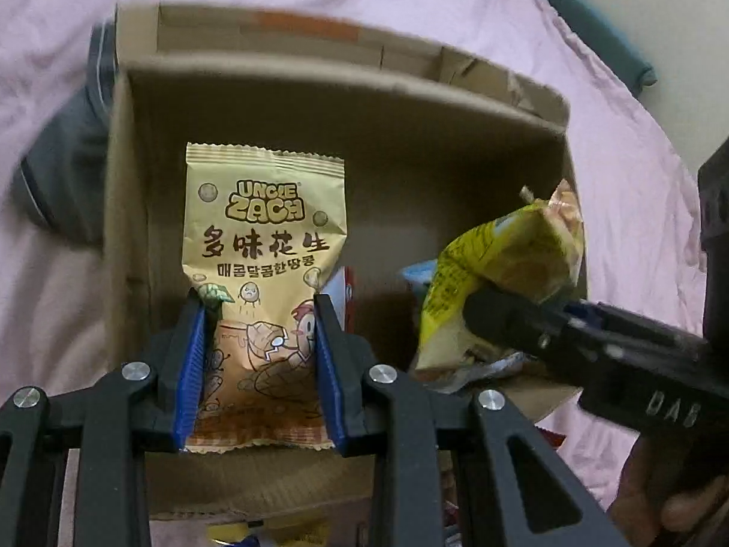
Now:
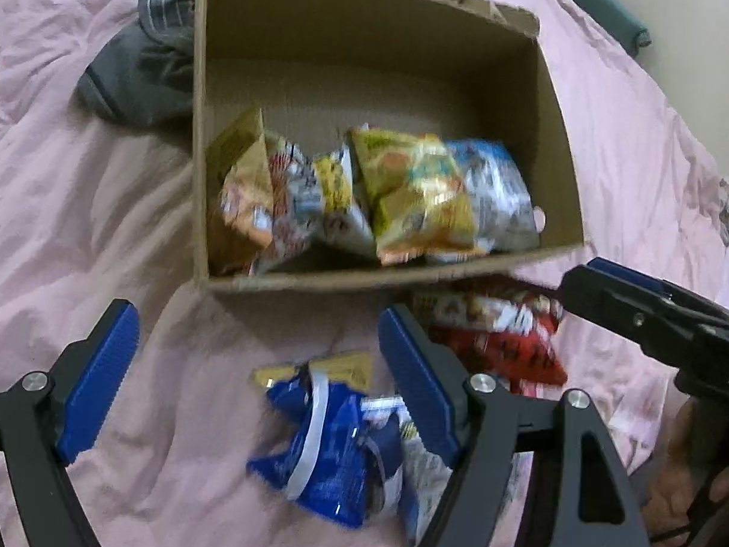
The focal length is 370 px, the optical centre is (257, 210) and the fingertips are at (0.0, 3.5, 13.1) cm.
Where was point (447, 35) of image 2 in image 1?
[456, 131]
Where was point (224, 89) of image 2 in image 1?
[170, 205]
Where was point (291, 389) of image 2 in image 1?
out of view
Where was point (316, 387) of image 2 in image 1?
out of view
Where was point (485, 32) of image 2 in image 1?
[506, 128]
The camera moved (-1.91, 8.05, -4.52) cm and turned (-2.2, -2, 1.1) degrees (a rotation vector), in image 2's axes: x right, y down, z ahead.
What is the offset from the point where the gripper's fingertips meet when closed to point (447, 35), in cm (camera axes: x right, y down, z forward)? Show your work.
In image 1: (456, 131)
Lens distortion: too large to triangulate
Estimated depth ≈ 23.8 cm
Right of the camera ≈ 14.8 cm
Down from the camera ≈ -13.7 cm
From the fingertips = (right, down, depth) − fingertips = (14.8, -13.7, 23.8) − (0.0, 3.5, 13.1) = (14.8, -17.2, 10.7) cm
Between the fingers? no
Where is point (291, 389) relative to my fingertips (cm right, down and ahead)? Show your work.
In image 1: out of view, so can't triangulate
Estimated depth ≈ 18.5 cm
Right of the camera ≈ 1.9 cm
Down from the camera ≈ 9.8 cm
From the fingertips = (right, down, depth) − fingertips = (1.9, 9.8, 18.5) − (0.0, 3.5, 13.1) = (1.9, 6.3, 5.4) cm
Between the fingers? no
